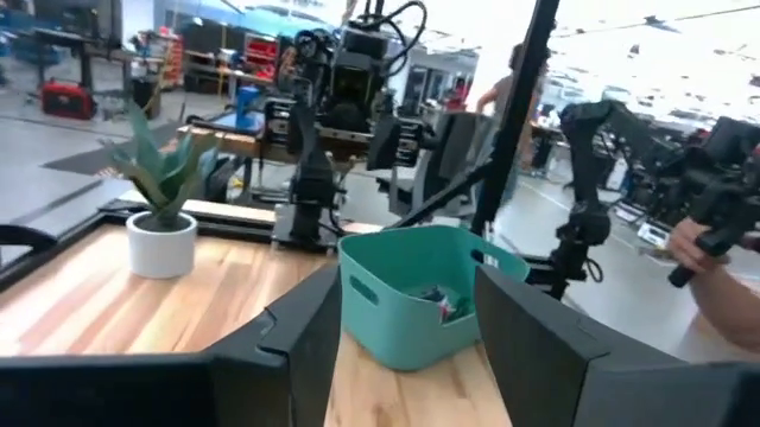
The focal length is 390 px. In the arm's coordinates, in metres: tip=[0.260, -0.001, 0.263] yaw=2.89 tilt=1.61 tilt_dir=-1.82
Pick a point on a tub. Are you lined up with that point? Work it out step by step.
Tub: at (409, 301)
Going straight down, the gripper lands: below the image
Error right in the image ≈ 0.052 m
Error up in the image ≈ 0.294 m
Image right, in the arm's axes = (cos(yaw), sin(yaw)) = (cos(2.89), sin(2.89)) = (-0.969, 0.249)
Image up, in the arm's axes = (-sin(yaw), cos(yaw)) = (-0.249, -0.969)
Move = error right × image right + error up × image up = 0.052 × (-0.969, 0.249) + 0.294 × (-0.249, -0.969) = (-0.124, -0.272) m
Goal = tip + move = (0.260, -0.001) + (-0.124, -0.272) = (0.136, -0.273) m
Length of the move = √((-0.124)² + (-0.272)²) = 0.299 m
Lined up (within 0.02 m)? 0.299 ≥ 0.02, so no
